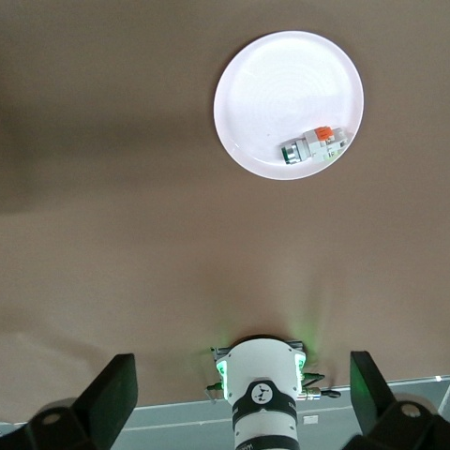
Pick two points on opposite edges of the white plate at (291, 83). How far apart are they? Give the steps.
Physical size ≈ 18.5 cm
Edges: (234, 159), (342, 51)
Size in the image = √((342 - 234)² + (159 - 51)²) = 153 px
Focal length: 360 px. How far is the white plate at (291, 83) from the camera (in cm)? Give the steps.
Depth = focal length × physical size / size in the image = 360 × 18.5 / 153 = 43.5 cm
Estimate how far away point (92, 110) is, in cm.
44.5
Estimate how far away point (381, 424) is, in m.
0.099
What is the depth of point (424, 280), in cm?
67.5
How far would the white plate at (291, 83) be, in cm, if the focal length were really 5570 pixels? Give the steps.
Depth = focal length × physical size / size in the image = 5570 × 18.5 / 153 = 673.5 cm
